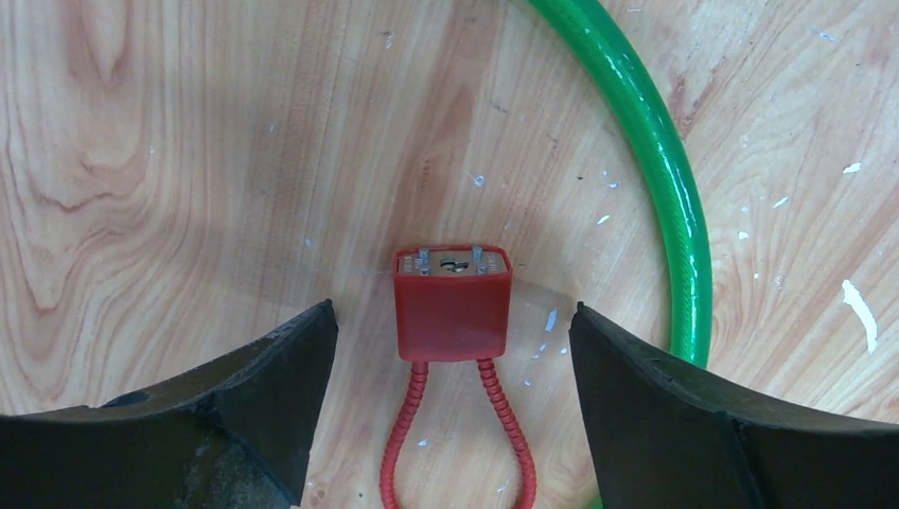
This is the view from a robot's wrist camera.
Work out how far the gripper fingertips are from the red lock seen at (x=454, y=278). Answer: 24 millimeters
